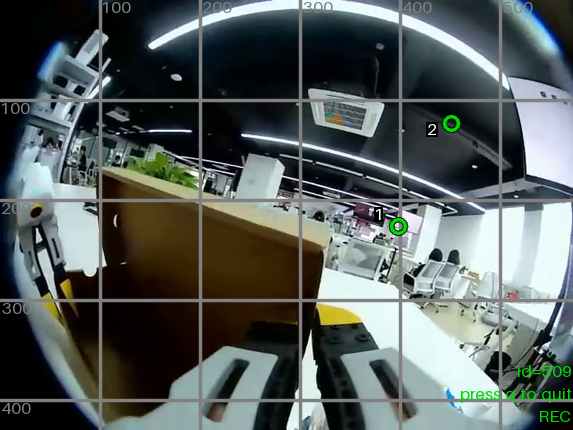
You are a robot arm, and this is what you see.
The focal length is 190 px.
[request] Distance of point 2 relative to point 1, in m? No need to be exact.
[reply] From point 1 to point 2 it is 2.1 metres.
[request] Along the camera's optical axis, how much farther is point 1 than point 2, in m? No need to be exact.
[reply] The depth offset of point 1 relative to point 2 is 1.4 metres.
